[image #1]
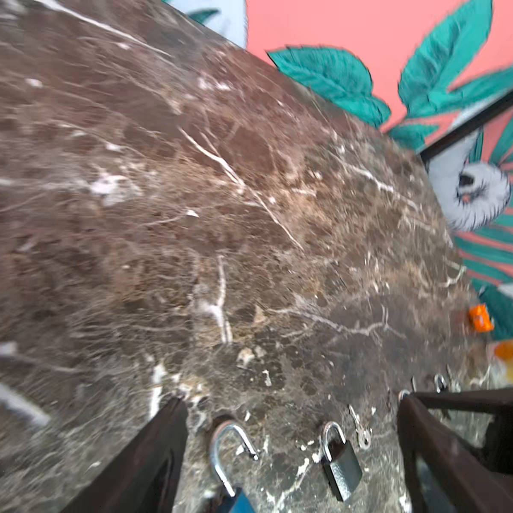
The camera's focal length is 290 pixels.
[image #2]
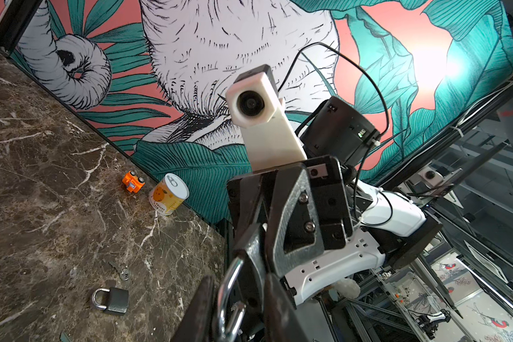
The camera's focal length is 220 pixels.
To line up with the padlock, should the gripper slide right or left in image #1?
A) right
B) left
A)

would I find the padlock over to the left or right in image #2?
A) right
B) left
B)

